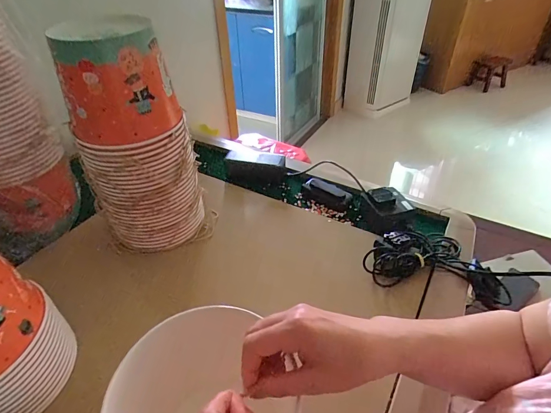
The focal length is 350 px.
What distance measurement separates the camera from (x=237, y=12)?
2.426 metres

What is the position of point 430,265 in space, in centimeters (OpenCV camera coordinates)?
(24.8, 9.4, 55.4)

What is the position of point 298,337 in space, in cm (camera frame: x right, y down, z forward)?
(1.8, 10.2, 26.8)

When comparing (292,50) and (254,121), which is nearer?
(292,50)

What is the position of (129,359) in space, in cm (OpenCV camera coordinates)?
(-13.3, 13.9, 31.5)

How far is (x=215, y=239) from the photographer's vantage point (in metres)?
0.633

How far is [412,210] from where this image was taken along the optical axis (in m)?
0.619

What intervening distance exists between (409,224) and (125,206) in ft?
1.599

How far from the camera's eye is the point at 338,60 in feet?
8.754

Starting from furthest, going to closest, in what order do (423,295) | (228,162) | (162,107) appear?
(228,162) > (423,295) > (162,107)

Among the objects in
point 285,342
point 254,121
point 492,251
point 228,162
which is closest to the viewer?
point 285,342

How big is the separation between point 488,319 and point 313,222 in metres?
0.346

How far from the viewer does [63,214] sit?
63.9 centimetres

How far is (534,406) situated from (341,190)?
1.576ft

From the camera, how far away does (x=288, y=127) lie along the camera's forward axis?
107.49 inches

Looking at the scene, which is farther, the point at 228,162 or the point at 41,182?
the point at 228,162

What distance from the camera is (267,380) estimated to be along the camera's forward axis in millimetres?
277

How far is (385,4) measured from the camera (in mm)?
2272

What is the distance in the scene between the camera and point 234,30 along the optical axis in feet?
8.393

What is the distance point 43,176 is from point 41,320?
0.311 metres

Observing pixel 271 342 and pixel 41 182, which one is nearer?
pixel 271 342

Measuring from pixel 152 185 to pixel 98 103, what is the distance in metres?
0.132

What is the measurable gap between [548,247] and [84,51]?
1.266 metres
